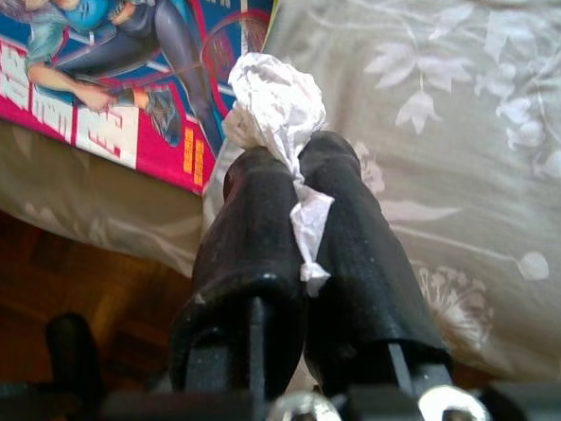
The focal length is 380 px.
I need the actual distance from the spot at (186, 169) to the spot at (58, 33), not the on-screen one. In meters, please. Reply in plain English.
Going straight from the spot at (186, 169) to the spot at (58, 33) covers 0.13 m.

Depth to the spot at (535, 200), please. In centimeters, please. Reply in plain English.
The z-distance from the camera to the spot at (535, 200) is 27 cm.

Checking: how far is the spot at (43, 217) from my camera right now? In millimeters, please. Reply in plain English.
Seen from the camera, the spot at (43, 217) lies at a depth of 312 mm.

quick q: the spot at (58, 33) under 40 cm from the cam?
Yes

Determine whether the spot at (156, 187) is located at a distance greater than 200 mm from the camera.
Yes

